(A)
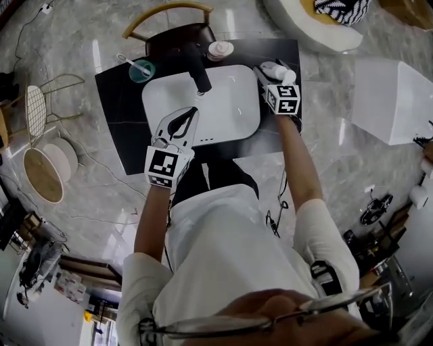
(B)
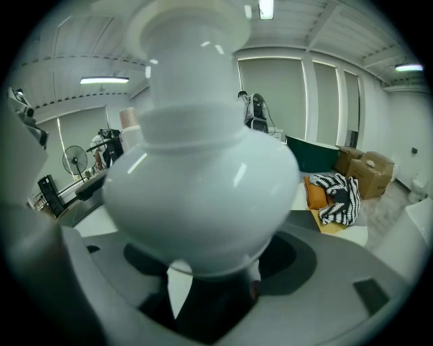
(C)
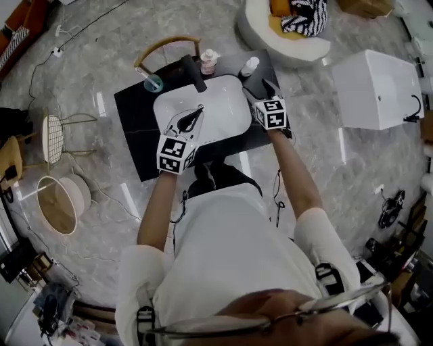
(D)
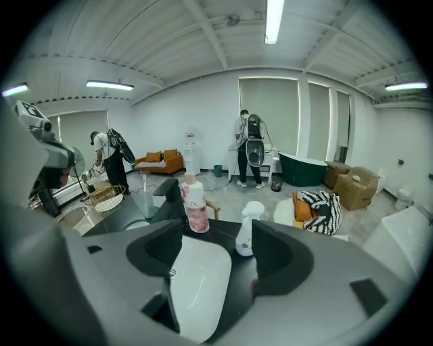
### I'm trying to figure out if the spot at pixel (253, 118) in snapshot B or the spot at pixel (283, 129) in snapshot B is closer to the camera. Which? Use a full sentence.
Measured from the camera, the closer of the spot at pixel (253, 118) in snapshot B and the spot at pixel (283, 129) in snapshot B is the spot at pixel (253, 118) in snapshot B.

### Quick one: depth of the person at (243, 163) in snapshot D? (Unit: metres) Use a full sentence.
The person at (243, 163) in snapshot D lies at roughly 1.90 m from the camera.

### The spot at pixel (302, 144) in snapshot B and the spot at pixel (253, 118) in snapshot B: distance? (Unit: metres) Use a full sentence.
The Euclidean distance from the spot at pixel (302, 144) in snapshot B to the spot at pixel (253, 118) in snapshot B measures 1.02 m.

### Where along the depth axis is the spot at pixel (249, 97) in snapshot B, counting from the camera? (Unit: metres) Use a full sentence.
The z-distance from the camera to the spot at pixel (249, 97) in snapshot B is 1.28 m.

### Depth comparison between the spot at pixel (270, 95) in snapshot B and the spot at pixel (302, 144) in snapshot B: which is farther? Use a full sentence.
As for the spot at pixel (270, 95) in snapshot B and the spot at pixel (302, 144) in snapshot B, the farther away is the spot at pixel (270, 95) in snapshot B.

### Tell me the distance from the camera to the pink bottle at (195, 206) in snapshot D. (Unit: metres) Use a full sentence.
Relative to the camera, the pink bottle at (195, 206) in snapshot D sits at a depth of 0.28 m.

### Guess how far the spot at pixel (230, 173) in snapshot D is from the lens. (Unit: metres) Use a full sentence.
Along the camera's viewing axis, the spot at pixel (230, 173) in snapshot D is 2.31 m out.

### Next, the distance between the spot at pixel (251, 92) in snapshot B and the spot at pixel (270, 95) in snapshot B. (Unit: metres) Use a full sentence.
In the real scene, the spot at pixel (251, 92) in snapshot B and the spot at pixel (270, 95) in snapshot B are separated by 0.42 m, point to point.

